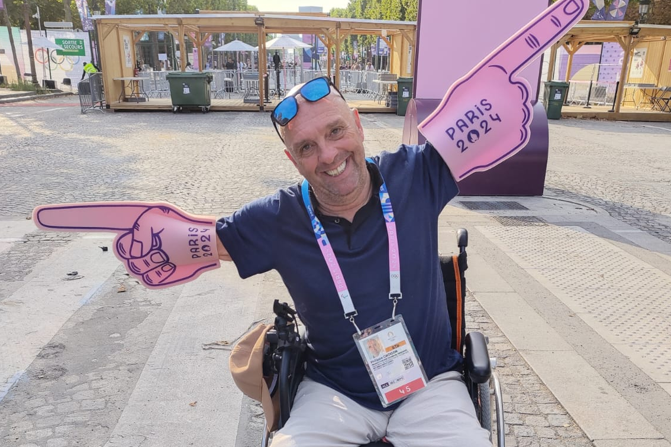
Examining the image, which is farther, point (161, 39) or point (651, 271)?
point (161, 39)

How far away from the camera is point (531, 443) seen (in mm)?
2487

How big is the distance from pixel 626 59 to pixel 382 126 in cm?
845

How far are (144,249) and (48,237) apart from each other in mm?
4163

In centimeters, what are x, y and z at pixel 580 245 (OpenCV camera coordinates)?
(242, 21, 520)

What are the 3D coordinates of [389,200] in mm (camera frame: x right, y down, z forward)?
(197, -83, 1913)

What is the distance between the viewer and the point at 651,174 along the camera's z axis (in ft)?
29.0

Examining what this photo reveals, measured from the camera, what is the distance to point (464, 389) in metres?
1.94

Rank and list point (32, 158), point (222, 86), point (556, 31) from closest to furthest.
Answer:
1. point (556, 31)
2. point (32, 158)
3. point (222, 86)

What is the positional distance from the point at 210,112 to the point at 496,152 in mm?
17352

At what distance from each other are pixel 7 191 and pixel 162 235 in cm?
660

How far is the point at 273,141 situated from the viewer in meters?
11.7

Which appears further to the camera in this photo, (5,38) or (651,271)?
(5,38)

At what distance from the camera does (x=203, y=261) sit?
6.50 feet

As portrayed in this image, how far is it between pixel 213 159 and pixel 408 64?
14.6m

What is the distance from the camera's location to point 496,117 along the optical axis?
6.76 feet

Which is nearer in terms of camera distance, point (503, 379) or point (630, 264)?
point (503, 379)

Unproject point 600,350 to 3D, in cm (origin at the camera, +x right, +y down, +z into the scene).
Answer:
(166, 79, 329)

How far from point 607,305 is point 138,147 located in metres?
9.38

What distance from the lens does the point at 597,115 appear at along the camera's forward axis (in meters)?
17.4

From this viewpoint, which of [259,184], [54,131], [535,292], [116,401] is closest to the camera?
[116,401]

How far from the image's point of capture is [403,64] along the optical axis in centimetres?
2232

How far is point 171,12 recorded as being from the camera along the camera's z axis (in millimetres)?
47324
